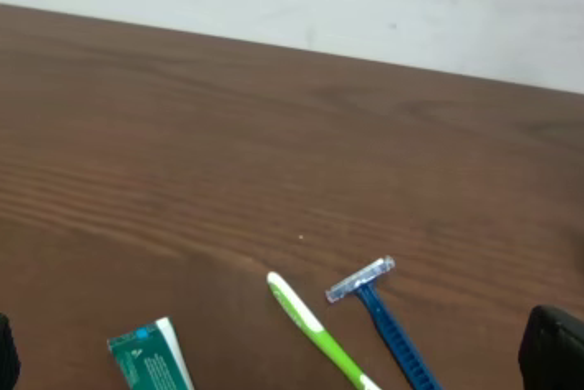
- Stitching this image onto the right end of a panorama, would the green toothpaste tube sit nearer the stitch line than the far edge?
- yes
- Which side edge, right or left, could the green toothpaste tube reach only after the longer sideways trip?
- right
